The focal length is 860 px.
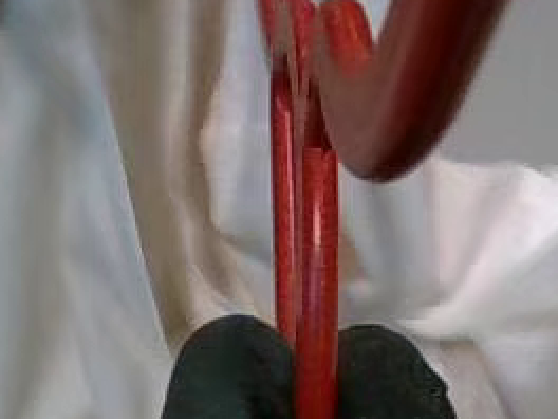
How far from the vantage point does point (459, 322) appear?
0.643 ft

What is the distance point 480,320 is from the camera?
0.196 metres

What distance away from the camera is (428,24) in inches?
2.37

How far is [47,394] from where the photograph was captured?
0.889ft

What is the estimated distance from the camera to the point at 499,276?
0.200 m

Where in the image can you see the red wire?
[301, 216]

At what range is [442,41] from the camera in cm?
6.1

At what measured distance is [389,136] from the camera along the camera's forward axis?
0.062 meters
